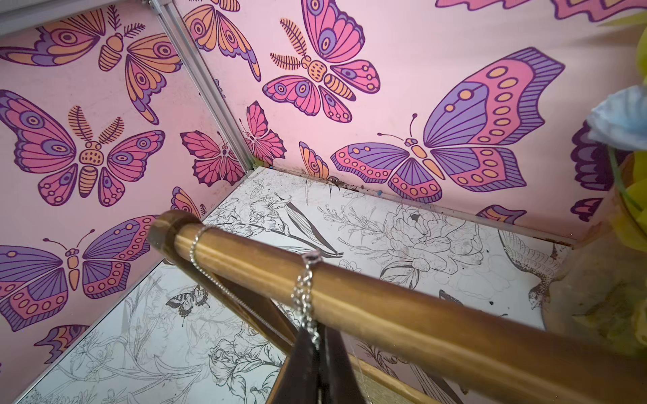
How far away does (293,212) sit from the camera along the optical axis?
0.461 metres

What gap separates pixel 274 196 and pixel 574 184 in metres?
0.470

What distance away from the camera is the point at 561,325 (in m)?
0.217

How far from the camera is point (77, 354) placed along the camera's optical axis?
374mm

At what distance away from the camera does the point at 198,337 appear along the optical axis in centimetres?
33.8

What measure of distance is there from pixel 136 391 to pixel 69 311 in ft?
0.852

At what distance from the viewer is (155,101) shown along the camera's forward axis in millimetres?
471

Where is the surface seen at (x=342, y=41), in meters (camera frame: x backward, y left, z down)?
(-0.318, -0.036, -0.204)

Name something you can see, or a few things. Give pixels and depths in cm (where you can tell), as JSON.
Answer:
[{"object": "silver necklace", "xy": [303, 293]}, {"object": "wooden stand", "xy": [402, 308], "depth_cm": 6.1}]

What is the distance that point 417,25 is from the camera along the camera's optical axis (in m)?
0.260

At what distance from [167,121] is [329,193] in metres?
0.383

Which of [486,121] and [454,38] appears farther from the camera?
[486,121]

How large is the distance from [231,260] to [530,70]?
1.060 feet

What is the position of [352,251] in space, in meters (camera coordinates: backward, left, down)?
(-0.365, -0.056, 0.081)

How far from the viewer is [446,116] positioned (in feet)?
0.997

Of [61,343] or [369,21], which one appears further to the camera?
[61,343]

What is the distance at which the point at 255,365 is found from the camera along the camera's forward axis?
29.2cm

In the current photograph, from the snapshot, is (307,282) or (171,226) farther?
(171,226)
